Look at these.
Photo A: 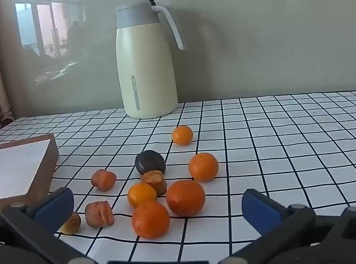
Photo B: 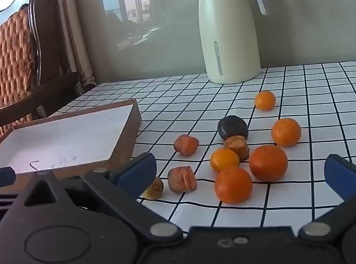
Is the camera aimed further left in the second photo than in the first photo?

yes

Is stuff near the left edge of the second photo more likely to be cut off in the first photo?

yes

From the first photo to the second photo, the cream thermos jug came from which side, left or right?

left

